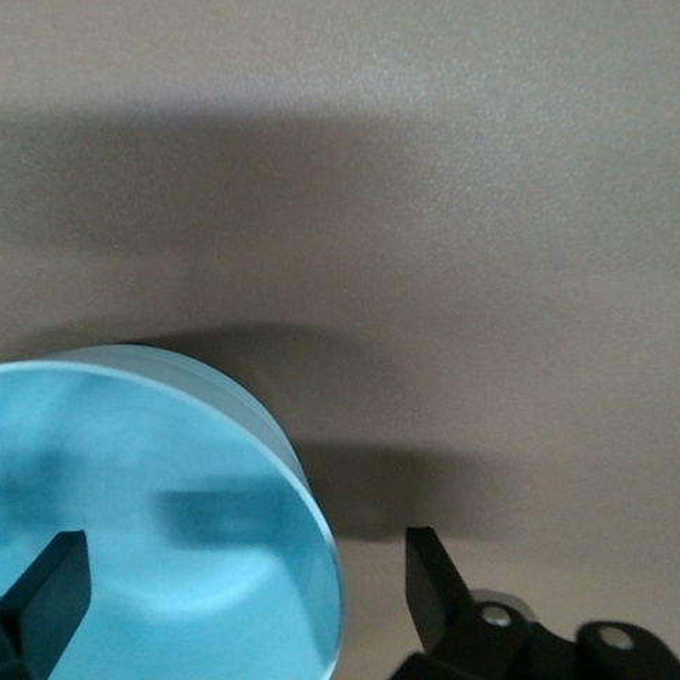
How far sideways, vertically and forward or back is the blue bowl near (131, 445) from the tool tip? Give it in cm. 3.3 to the left, 3.0 up and 0.2 back
